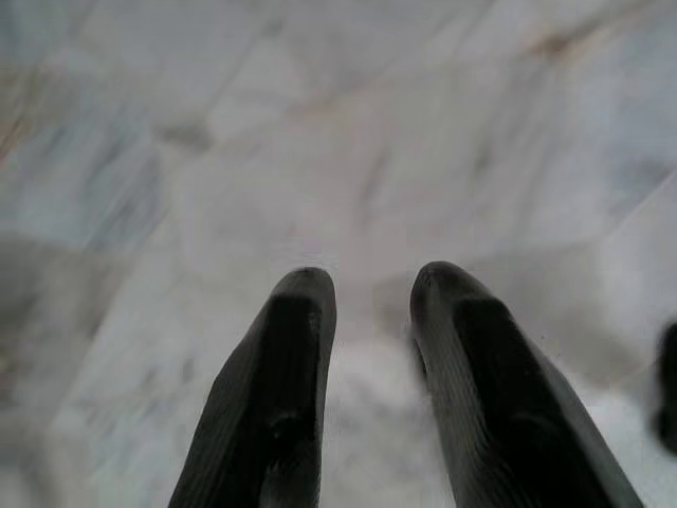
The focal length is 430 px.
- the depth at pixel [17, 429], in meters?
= 0.845
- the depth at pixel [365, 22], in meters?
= 0.792
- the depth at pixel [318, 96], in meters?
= 0.791
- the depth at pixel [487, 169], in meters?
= 0.705
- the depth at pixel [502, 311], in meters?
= 0.078
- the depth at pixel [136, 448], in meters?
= 0.801
